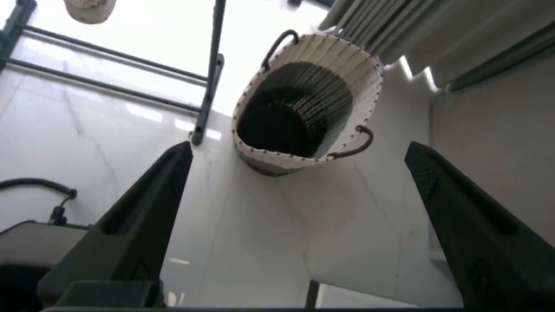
how far away is the spot at (408, 228) from the camera in this shot
Give it in metres. Return JSON.
Answer: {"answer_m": 1.29}
How far does the spot at (487, 113) lie from the point of view of this shot? Give it in metres. Return JSON.
Answer: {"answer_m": 1.20}
Need depth of the spot at (296, 185) from the camera. Give it in metres. Return JSON.
Answer: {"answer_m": 1.18}
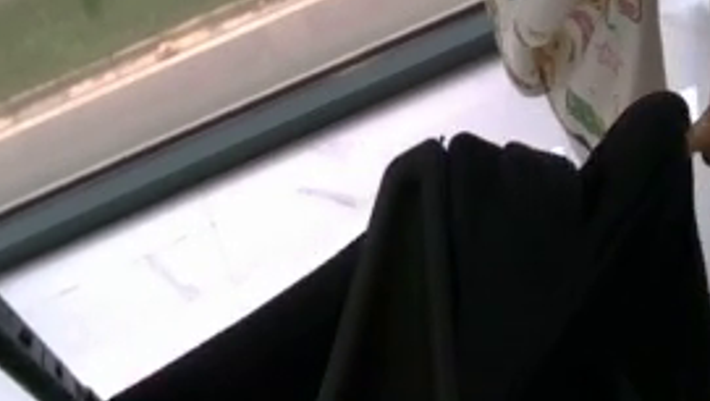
how far away is the spot at (355, 190) from the camera in this shot
Give it in metres. Return JSON.
Answer: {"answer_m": 1.50}
How far does the spot at (24, 145) lie from the point of view of this shot? Give it in metres. Return JSON.
Answer: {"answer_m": 1.50}
Need depth of the spot at (234, 19) from the camera. Give it in metres. Return JSON.
Answer: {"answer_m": 1.49}
